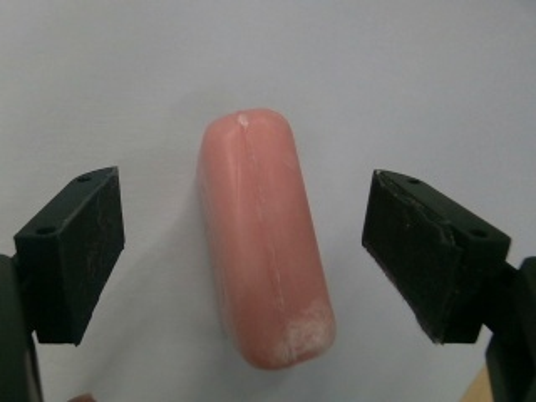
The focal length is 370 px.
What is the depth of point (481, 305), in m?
0.075
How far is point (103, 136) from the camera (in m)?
0.160
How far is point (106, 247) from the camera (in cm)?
9.7
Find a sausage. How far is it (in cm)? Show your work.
Pixel: (267, 238)
Edges: (235, 113), (288, 366)
Apparent size = sqrt((288 - 235)**2 + (366 - 113)**2) = 258 px
Physical size ~ 7.5 cm
Depth = focal length * physical size / apparent size = 370 * 7.5 / 258 = 10.8 cm
